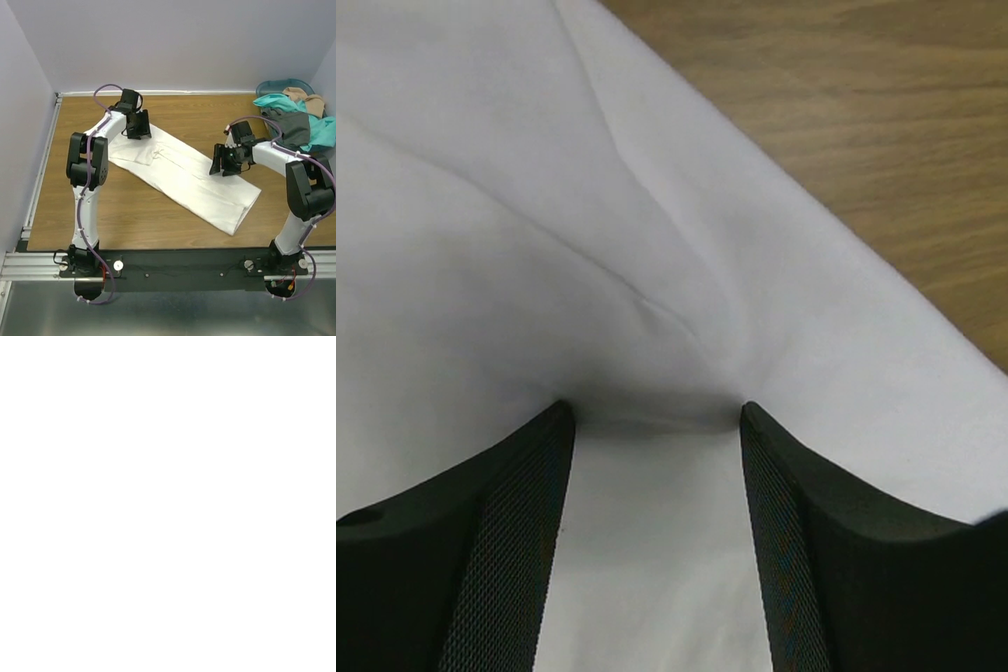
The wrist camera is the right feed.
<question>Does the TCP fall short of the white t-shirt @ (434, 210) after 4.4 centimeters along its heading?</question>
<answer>no</answer>
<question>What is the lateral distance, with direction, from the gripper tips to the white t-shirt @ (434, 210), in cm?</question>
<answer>left 4.7 centimeters</answer>
